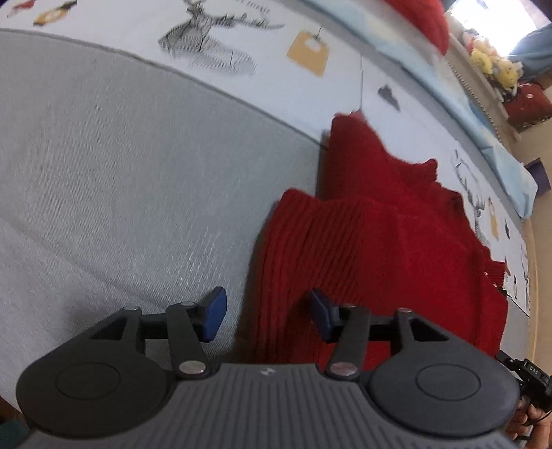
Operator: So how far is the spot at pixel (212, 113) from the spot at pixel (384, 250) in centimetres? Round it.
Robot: About 20 cm apart.
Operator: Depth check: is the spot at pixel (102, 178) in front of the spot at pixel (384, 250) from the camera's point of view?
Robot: yes
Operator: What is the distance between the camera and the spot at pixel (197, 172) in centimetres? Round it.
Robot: It's about 20 cm away.
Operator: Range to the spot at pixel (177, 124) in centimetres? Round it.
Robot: About 20 cm from the camera.
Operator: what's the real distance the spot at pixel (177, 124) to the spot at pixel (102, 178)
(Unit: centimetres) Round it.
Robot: I get 8 cm.
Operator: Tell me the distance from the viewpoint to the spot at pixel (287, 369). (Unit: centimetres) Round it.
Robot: Roughly 6 cm from the viewpoint.
